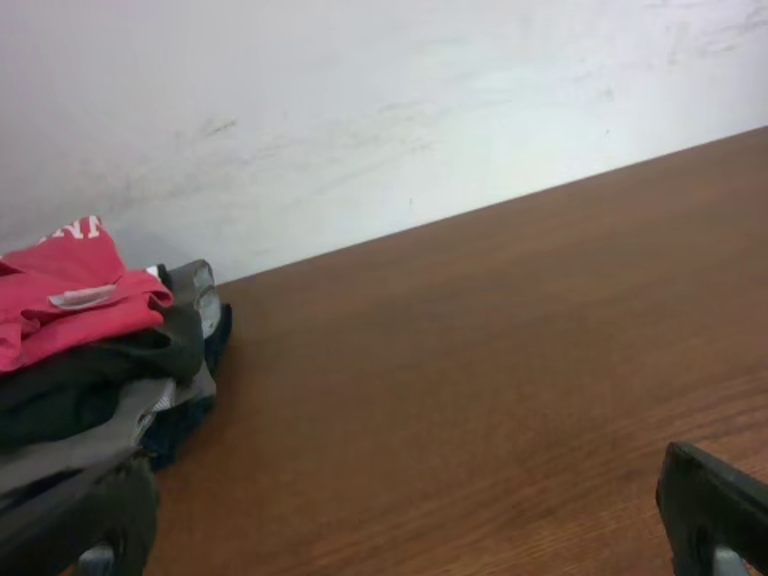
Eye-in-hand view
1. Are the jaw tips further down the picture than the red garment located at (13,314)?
Yes.
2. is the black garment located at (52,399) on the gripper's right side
no
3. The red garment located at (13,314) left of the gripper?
yes
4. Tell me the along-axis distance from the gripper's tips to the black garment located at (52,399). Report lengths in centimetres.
About 18.5 cm, forward only.
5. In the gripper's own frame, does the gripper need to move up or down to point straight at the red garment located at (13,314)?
Shift down.
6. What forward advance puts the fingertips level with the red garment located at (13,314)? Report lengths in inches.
Roughly 8.4 in ahead of the tips.
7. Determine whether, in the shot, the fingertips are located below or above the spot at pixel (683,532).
In the shot, the fingertips are above the spot at pixel (683,532).
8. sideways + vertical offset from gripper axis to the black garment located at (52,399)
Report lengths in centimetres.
Shift 22.2 cm left and 13.0 cm down.
